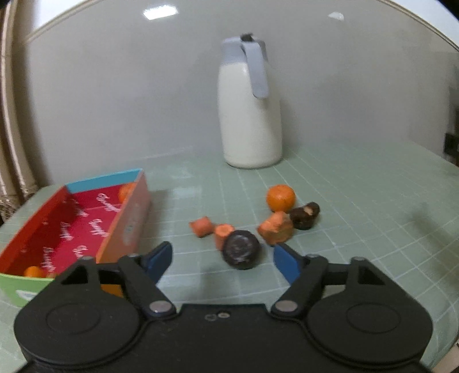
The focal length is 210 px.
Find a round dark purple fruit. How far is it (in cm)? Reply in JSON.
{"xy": [241, 250], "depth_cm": 19.1}
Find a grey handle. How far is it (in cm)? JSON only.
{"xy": [252, 49], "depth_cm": 29.3}
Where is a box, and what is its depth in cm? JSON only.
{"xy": [85, 219], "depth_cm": 30.4}
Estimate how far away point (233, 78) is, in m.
0.349
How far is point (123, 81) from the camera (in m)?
0.453
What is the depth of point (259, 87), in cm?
31.0
